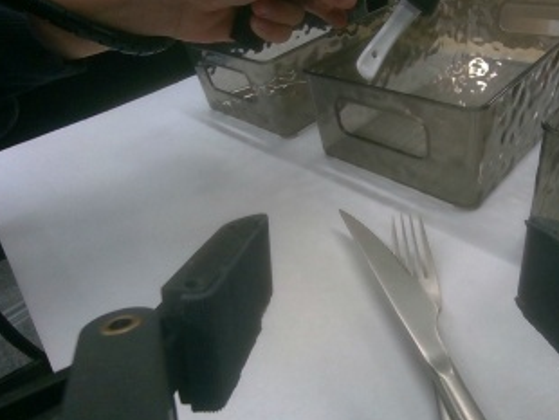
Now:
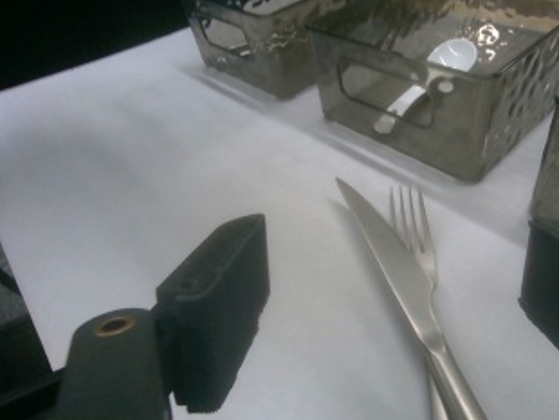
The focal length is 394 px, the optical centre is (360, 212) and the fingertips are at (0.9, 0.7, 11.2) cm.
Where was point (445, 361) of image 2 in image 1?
[452, 382]
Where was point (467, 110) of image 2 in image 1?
[461, 140]
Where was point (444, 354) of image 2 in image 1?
[452, 375]
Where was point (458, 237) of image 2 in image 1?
[460, 260]
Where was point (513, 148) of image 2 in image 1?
[508, 174]
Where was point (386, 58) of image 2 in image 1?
[381, 95]
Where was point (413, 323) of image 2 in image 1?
[420, 345]
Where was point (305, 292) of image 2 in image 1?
[313, 321]
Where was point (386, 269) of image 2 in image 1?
[392, 295]
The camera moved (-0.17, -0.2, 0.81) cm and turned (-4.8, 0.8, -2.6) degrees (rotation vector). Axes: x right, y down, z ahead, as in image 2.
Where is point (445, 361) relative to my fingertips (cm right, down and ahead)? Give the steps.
Same point in image 1: (452, 382)
Lens distortion: small, but the shift is too small to rely on once the turn is undone
Estimated depth ~ 17.2 cm
Right of the camera = (x - centre x) * depth / focal length = (445 - 360) * 17.2 / 394 = 3.7 cm
Down from the camera = (y - centre y) * depth / focal length = (361 - 212) * 17.2 / 394 = 6.5 cm
Offset = (right, down, depth) - fingertips = (3.7, 6.5, 17.2) - (0.9, 0.7, 11.2) = (2.8, 5.8, 6.0) cm
Between the fingers? no
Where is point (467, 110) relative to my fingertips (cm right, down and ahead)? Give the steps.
Same point in image 1: (461, 140)
Lens distortion: small
Without the rotation = (461, 140) rotated by (4.8, -0.8, 2.6) degrees = (461, 110)
Disparity in x = 461 - 467 = -6 px, too small to triangulate
Estimated depth ~ 22.4 cm
Right of the camera = (x - centre x) * depth / focal length = (467 - 360) * 22.4 / 394 = 6.1 cm
Down from the camera = (y - centre y) * depth / focal length = (110 - 212) * 22.4 / 394 = -5.8 cm
Offset = (right, down, depth) - fingertips = (6.1, -5.8, 22.4) - (0.9, 0.7, 11.2) = (5.2, -6.5, 11.2) cm
Between the fingers? no
